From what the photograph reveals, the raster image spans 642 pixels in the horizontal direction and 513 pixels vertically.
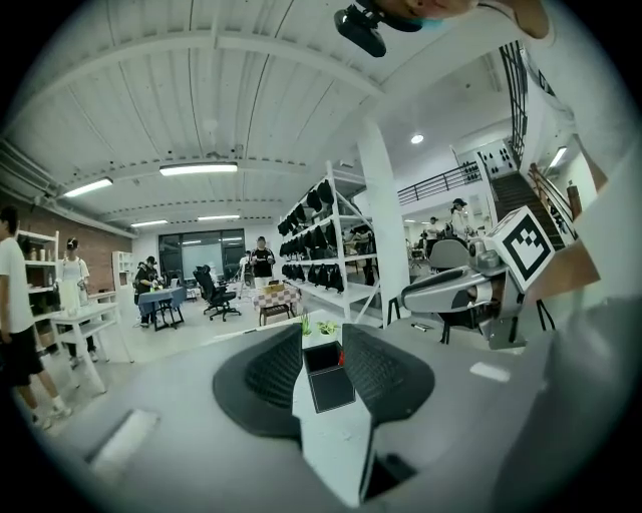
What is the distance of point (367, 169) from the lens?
1.51 metres

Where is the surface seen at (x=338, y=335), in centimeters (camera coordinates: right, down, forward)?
(6.0, 30.8, 52.4)

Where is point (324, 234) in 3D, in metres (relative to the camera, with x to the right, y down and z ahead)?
(0.019, -0.182, 1.502)

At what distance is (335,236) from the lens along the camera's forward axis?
4.554 feet

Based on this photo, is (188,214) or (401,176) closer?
(188,214)

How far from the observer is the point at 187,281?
3827mm

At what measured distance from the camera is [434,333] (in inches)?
32.85

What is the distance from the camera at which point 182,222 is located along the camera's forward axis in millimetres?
3757

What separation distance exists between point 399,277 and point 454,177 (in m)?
6.82

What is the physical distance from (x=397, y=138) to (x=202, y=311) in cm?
834.1

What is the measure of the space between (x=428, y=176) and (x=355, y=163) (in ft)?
11.26

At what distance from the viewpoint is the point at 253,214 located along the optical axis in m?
4.65

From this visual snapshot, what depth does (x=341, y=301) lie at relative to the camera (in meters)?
1.42

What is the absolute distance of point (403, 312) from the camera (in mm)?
1410

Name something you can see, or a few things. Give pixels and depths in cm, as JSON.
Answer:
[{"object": "pen holder", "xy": [329, 378], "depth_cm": 22.9}]

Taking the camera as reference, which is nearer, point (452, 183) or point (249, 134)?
point (249, 134)

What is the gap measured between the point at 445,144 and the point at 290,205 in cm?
703.9

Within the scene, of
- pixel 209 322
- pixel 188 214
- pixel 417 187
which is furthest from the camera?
pixel 417 187
